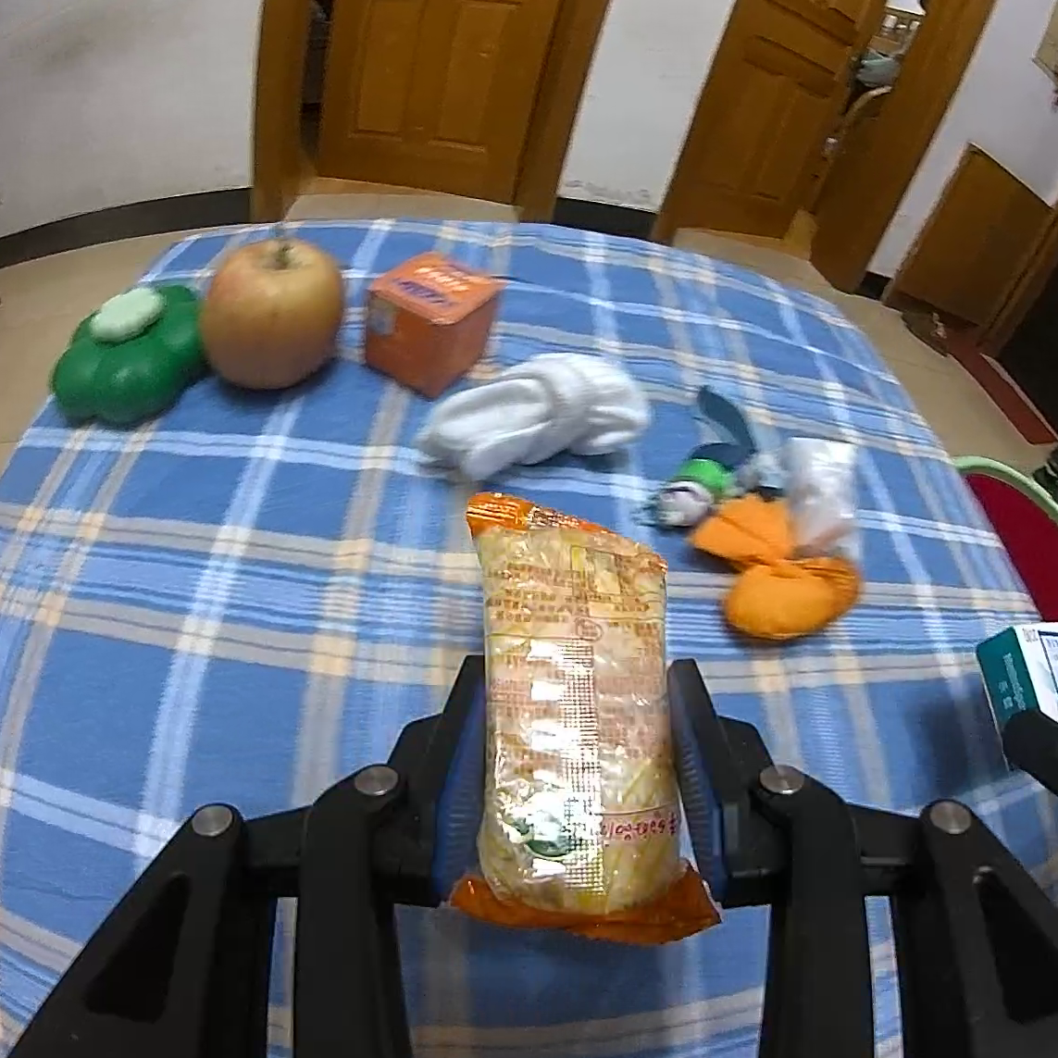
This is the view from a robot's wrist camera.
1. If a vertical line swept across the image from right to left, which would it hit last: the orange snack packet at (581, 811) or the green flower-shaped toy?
the green flower-shaped toy
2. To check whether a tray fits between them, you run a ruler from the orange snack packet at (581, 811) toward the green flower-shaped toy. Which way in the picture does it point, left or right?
left
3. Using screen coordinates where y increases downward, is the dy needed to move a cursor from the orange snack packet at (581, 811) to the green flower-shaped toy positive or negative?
negative
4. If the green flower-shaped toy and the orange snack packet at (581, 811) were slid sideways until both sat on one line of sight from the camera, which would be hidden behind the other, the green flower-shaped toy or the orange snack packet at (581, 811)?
the green flower-shaped toy
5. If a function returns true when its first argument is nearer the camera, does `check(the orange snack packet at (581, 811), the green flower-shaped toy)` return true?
yes
